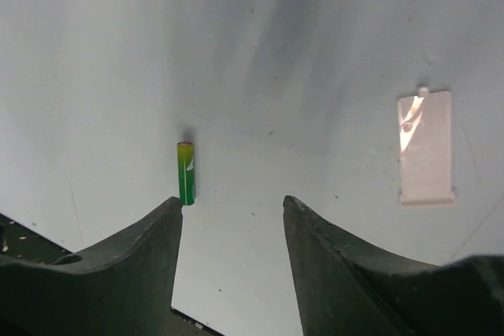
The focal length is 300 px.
axial distance tip to the small white battery cover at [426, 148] (centimeters): 3
hand lateral shift for the small white battery cover (centimeters): right: 10
